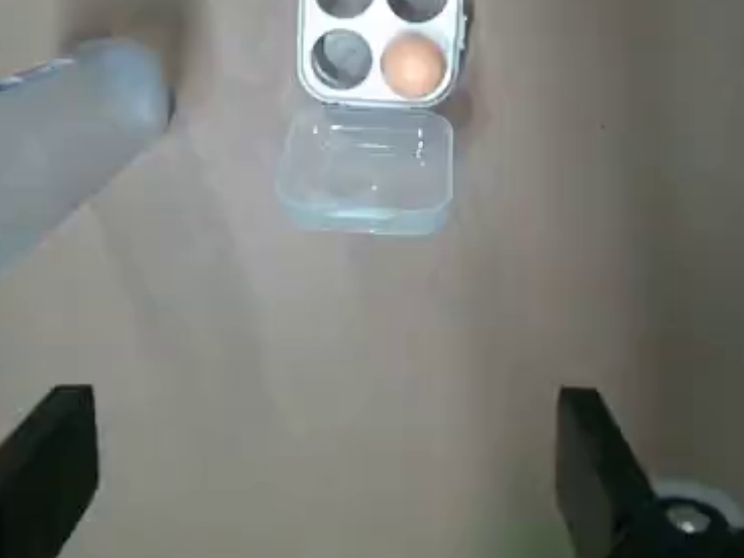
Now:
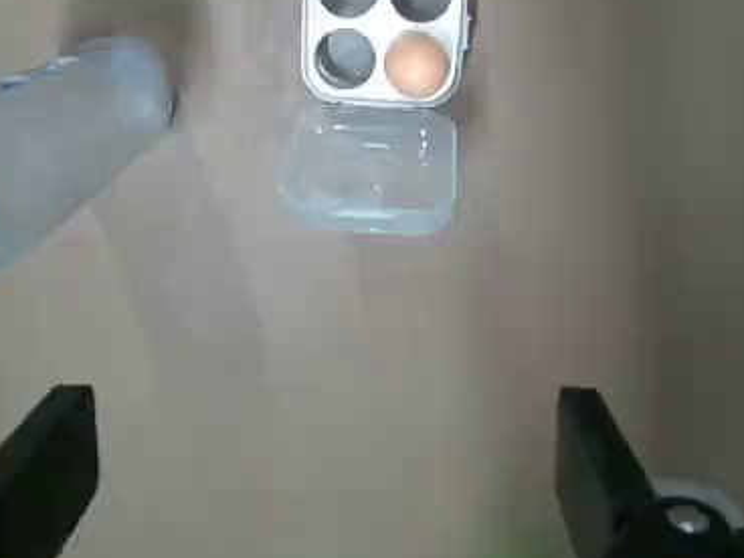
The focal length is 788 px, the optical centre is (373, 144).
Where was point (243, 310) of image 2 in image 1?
[241, 310]
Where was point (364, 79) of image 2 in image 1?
[361, 80]
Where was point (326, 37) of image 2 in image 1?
[323, 37]
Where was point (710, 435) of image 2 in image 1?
[709, 435]
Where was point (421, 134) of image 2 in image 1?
[418, 134]
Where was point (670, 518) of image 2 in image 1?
on the gripper
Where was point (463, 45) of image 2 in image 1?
[460, 45]
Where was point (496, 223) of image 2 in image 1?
[494, 223]
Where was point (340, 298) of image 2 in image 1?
[338, 298]
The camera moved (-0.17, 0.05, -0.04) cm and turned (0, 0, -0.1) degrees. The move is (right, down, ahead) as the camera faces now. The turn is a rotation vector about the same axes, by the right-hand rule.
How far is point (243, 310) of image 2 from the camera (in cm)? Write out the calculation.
Same point in image 1: (241, 310)
Lens distortion: small
With the camera's turn undone = (241, 310) rotated by (0, 0, 0.1) degrees = (241, 310)
Parallax in x = 241 - 243 = -2 px, too small to triangulate
Estimated depth ≈ 59.9 cm
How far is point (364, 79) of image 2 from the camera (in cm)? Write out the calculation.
Same point in image 1: (361, 80)
Lens distortion: small
With the camera's turn undone = (361, 80) rotated by (0, 0, 0.1) degrees = (361, 80)
Parallax in x = 361 - 364 = -3 px, too small to triangulate
Estimated depth ≈ 52.6 cm
